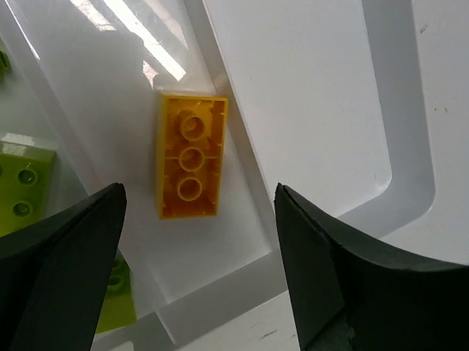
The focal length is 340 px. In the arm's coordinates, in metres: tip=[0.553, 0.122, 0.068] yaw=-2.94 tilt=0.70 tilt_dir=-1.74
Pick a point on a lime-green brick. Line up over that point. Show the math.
Lime-green brick: at (9, 182)
Spot straight below the gripper: (188, 176)
Gap right in the picture ≈ -0.082 m
Gap up in the picture ≈ 0.003 m
Picture right, in the arm's axes = (cos(yaw), sin(yaw)) = (cos(-2.94), sin(-2.94)) = (-0.980, -0.200)
Picture up, in the arm's axes = (-sin(yaw), cos(yaw)) = (0.200, -0.980)
Move = gap right * picture right + gap up * picture up = -0.082 * (-0.980, -0.200) + 0.003 * (0.200, -0.980) = (0.081, 0.013) m
New position = tip + move = (0.553, 0.122) + (0.081, 0.013) = (0.634, 0.135) m
Length of the move = sqrt(0.081^2 + 0.013^2) = 0.082 m
Lined up before moving (within 0.02 m)? 0.082 >= 0.02, so no
